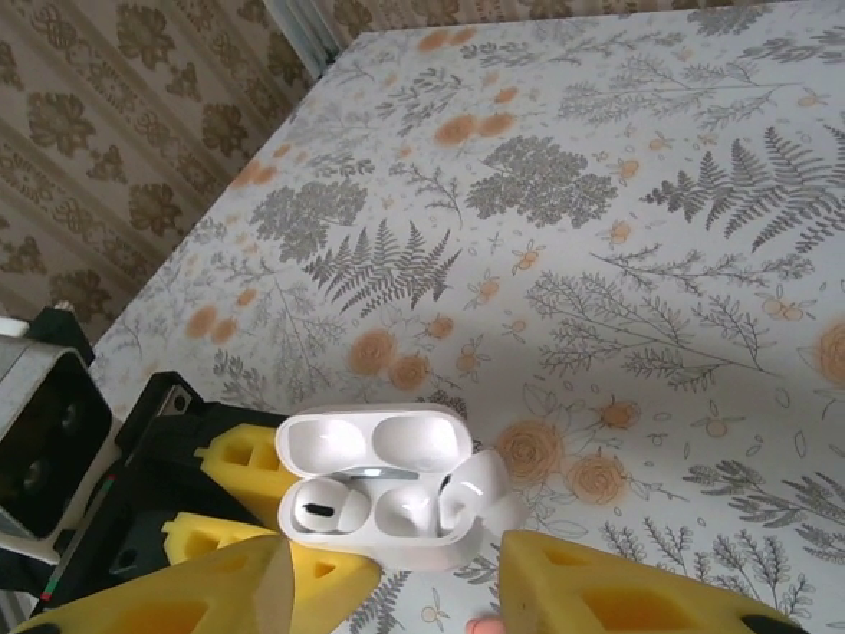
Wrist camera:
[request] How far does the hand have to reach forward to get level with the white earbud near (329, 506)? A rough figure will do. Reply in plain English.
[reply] Ignoring sideways offset, the white earbud near (329, 506) is ahead of the fingertips along the approach axis by 2 inches.
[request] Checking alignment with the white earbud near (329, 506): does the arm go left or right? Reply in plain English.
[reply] From the hand's current position, the white earbud near (329, 506) is to the left.
